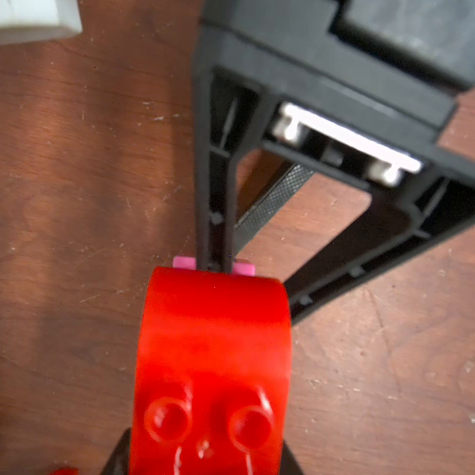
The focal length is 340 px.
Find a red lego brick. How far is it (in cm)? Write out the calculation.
Location: (215, 349)
Edge pixels: (135, 393), (286, 407)
Apparent size = √((286 - 135)² + (407 - 393)²) = 152 px
Actual size ≈ 3.1 cm
Depth = focal length · actual size / apparent size = 340 · 3.1 / 152 = 6.9 cm
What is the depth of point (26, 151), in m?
0.169
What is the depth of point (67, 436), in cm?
17.6
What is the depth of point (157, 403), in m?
0.065
